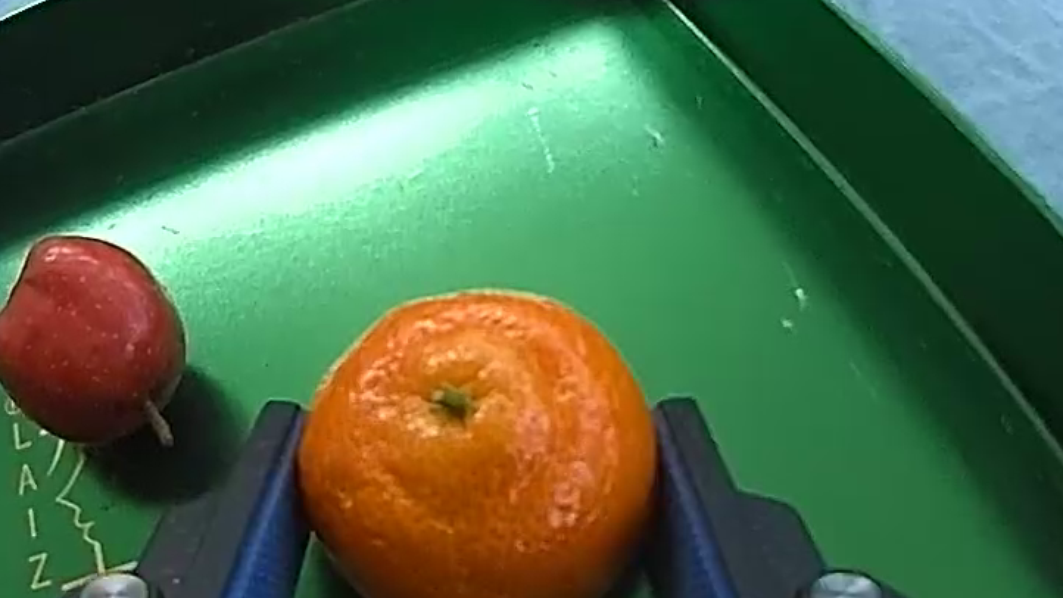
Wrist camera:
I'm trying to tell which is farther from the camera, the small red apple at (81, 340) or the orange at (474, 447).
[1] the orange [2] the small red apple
2
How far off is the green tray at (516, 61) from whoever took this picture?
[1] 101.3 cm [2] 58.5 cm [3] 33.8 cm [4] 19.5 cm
4
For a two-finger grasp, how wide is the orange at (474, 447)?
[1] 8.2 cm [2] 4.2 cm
2
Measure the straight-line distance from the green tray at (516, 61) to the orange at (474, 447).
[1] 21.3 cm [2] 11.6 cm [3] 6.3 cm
2
